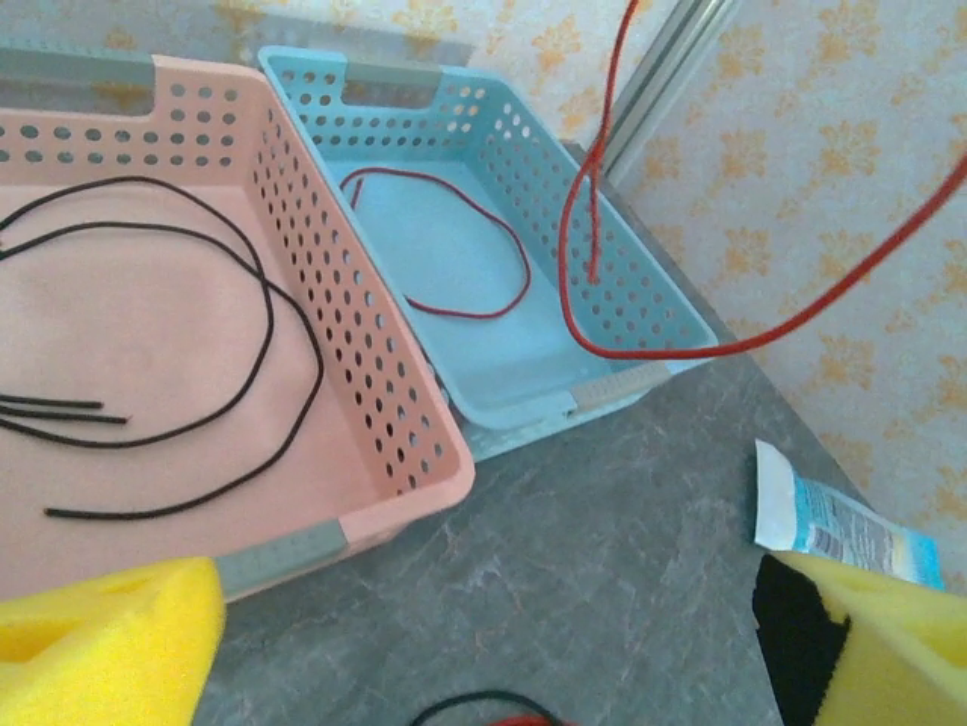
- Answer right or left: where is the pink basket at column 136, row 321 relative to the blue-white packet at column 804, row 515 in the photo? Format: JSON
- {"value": "left"}
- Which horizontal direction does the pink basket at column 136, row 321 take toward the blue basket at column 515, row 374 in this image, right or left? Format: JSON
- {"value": "right"}
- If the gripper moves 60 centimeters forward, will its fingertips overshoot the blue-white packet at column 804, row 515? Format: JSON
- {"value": true}
